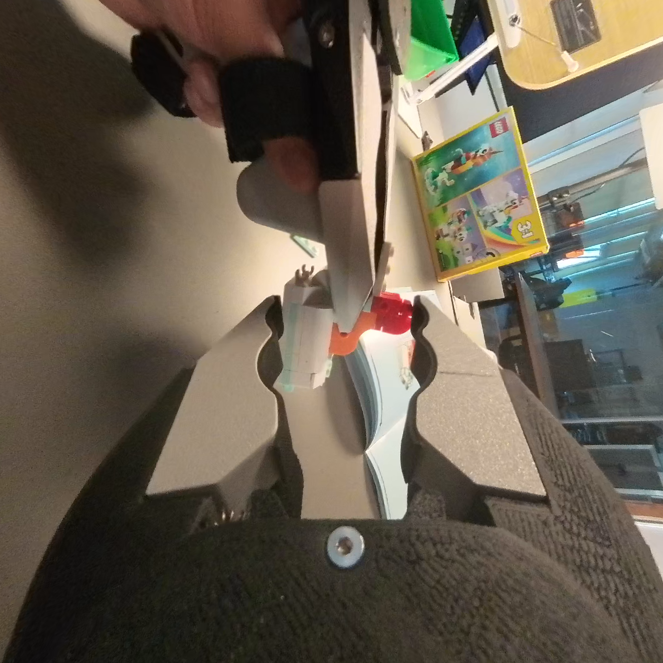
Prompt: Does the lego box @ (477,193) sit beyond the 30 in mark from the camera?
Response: no

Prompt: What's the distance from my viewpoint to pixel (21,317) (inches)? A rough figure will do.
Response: Looking through the camera, pixel (21,317) is about 4 in away.

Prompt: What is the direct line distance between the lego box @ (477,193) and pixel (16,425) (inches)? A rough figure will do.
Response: The distance separating the lego box @ (477,193) and pixel (16,425) is roughly 19 in.

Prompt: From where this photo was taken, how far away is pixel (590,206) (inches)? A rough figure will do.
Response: The z-distance from the camera to pixel (590,206) is 187 in.

